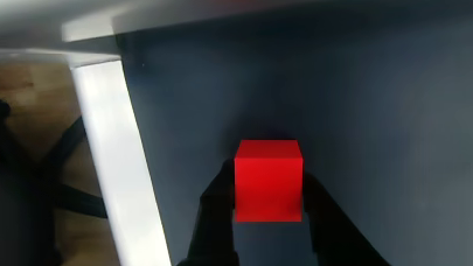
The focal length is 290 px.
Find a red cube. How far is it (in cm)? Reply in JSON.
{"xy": [269, 179], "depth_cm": 13.5}
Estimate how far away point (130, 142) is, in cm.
16.6
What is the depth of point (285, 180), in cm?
13.5
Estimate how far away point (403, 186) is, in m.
0.17
